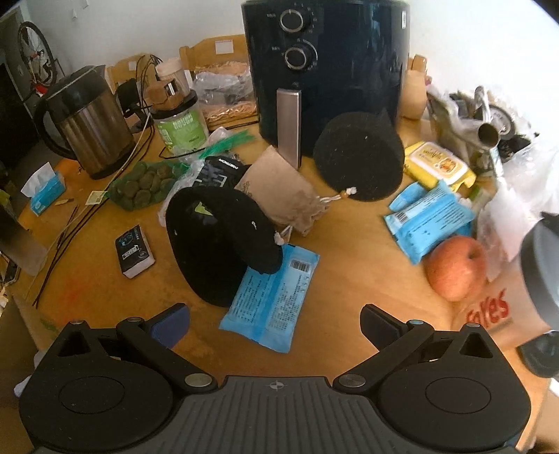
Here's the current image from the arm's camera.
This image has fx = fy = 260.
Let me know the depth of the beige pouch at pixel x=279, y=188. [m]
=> Roughly 0.361 metres.
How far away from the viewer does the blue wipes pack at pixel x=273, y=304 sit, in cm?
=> Roughly 28.0 centimetres.
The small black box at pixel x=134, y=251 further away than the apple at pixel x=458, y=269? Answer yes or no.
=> Yes.
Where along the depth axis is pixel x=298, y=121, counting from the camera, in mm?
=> Roughly 315 millimetres.
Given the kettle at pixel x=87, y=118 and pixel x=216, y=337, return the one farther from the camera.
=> The kettle at pixel x=87, y=118.
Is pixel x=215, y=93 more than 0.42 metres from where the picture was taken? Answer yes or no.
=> Yes.
